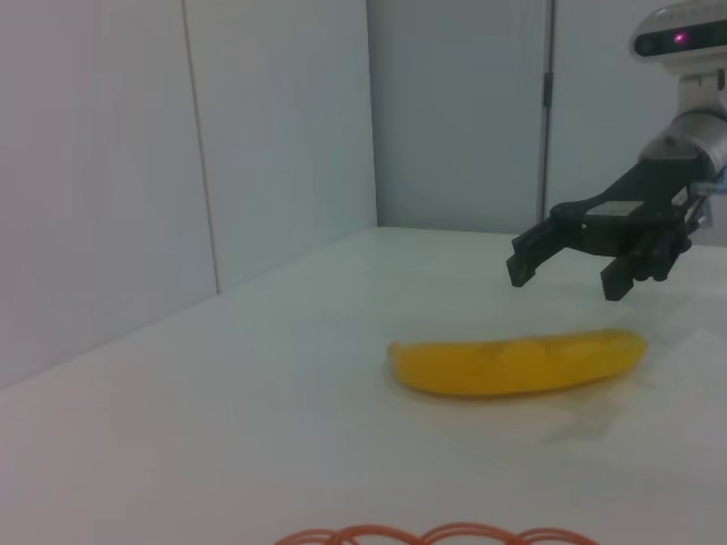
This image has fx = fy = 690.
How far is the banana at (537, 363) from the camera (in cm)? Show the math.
Physical size ≈ 17.5 cm
Endpoints: (392, 372), (641, 357)
Size in the image = √((641 − 392)² + (372 − 357)²) = 249 px
Distance = focal length × physical size / size in the image = 690 × 17.5 / 249 = 48.5 cm
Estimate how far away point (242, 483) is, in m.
0.383
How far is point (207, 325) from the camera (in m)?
0.632
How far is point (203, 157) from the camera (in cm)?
67.4
